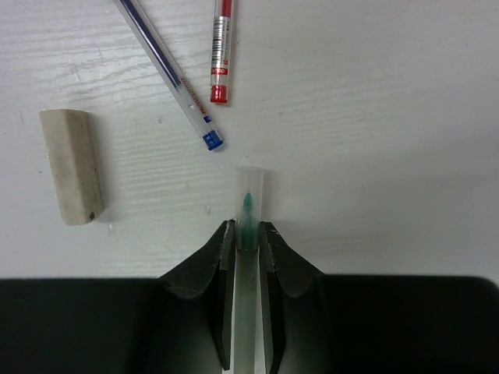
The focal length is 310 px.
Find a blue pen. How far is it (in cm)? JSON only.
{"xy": [167, 68], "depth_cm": 14.4}
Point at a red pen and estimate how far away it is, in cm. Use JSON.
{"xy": [221, 47], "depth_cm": 14.2}
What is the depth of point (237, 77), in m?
0.148
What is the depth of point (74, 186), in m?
0.140
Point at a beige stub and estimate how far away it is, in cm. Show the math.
Location: (65, 126)
Edge pixels: (62, 109), (85, 223)
Span in pixels = √((85 − 62)² + (223 − 109)²) = 116 px
Actual span ≈ 5.3 cm
Depth = focal length × actual span / span in pixels = 310 × 5.3 / 116 = 14.2 cm
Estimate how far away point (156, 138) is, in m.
0.153
